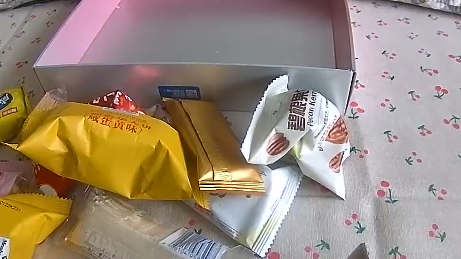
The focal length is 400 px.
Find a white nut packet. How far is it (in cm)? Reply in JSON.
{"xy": [299, 124], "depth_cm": 22.5}
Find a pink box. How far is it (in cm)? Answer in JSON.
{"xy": [219, 25], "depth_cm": 36.8}
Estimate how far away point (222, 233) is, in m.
0.236
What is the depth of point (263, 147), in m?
0.224
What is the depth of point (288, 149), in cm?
22.9
